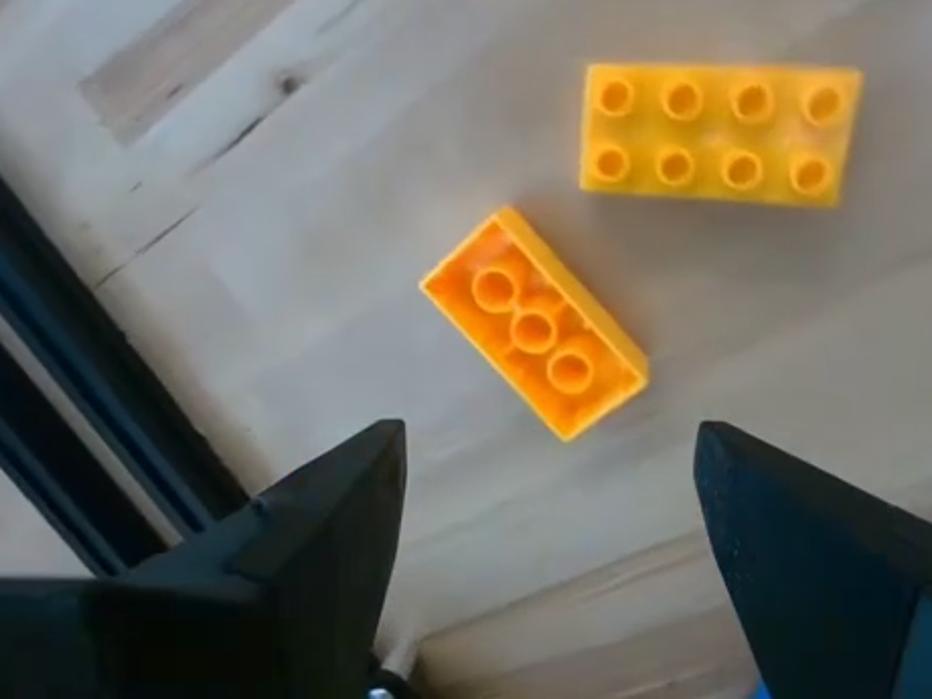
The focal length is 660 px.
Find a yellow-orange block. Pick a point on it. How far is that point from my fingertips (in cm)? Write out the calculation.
Where the fingertips would meet: at (564, 455), depth ≈ 11.0 cm
Yellow-orange block: at (501, 286), depth ≈ 19.1 cm
Forward = object depth − fingertip depth = 19.1 − 11.0 = 8.1 cm
Right of the fingertips ≈ -1.1 cm
Down from the fingertips ≈ -3.5 cm
Distance = √(forward² + right² + down²) = √(8.1² + (-1.1)² + (-3.5)²) = 8.9 cm
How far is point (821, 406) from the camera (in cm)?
20.1
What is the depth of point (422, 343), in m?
0.222
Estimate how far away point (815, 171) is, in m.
0.159
